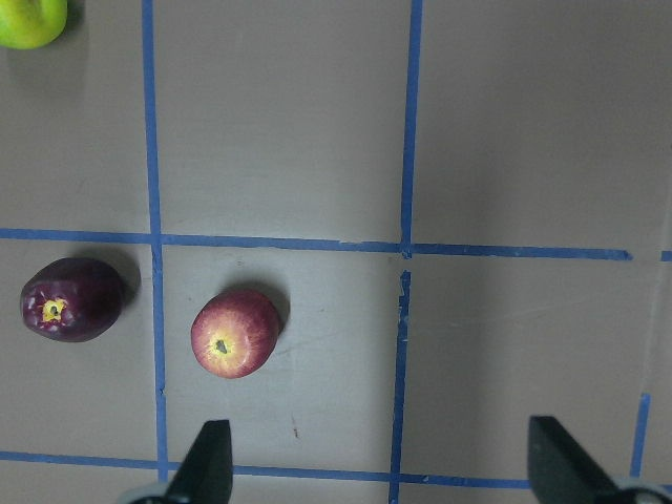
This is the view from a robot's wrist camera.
**Question:** If this photo were flipped horizontally, which side of the red apple @ (236, 328) would the maroon apple @ (74, 298) appear on, left or right?
**Answer:** Right.

**Question:** If the arm picks up the maroon apple @ (74, 298) and sets it down on the red apple @ (236, 328), is its sideways motion in the image rightward?
**Answer:** Yes.

